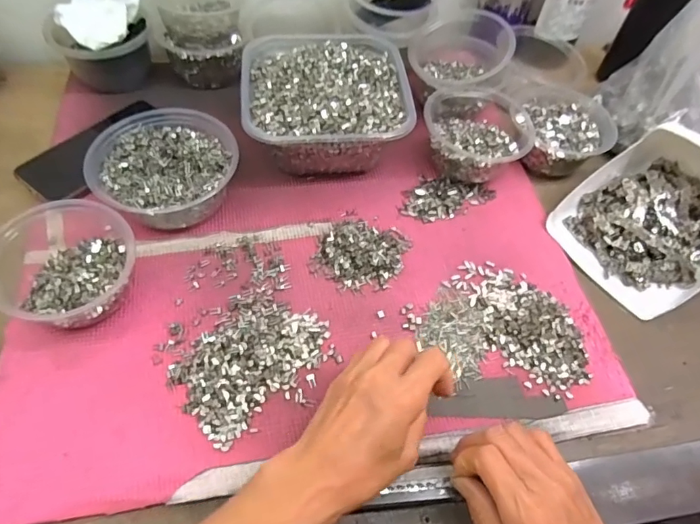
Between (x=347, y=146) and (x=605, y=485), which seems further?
(x=347, y=146)

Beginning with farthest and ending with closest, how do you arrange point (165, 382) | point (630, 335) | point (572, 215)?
point (572, 215), point (630, 335), point (165, 382)

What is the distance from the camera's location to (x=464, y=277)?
18.21 inches

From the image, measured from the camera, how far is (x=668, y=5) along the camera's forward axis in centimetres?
58.4

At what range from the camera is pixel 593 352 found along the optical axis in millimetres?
424

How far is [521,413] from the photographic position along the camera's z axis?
39.5 cm

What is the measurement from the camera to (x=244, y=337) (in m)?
0.410

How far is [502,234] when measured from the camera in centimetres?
49.7

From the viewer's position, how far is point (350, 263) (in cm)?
45.6

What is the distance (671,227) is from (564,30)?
12.58 inches

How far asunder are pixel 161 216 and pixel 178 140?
0.317 feet

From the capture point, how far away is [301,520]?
27.2cm

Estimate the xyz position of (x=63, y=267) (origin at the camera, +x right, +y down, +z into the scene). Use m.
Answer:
(-0.247, 0.005, 0.415)

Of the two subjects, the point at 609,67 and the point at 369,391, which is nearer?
the point at 369,391

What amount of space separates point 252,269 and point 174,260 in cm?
7.6

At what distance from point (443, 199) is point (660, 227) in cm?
21.6

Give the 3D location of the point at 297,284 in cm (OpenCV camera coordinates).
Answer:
(-4.9, 2.1, 44.9)

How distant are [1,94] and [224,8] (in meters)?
0.294

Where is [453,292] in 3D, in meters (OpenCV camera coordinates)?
(0.099, 0.029, 0.453)

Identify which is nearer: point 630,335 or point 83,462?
point 83,462

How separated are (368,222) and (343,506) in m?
0.283

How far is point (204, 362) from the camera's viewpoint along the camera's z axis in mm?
397

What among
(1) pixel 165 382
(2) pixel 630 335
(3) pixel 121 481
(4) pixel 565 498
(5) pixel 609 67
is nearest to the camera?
(4) pixel 565 498
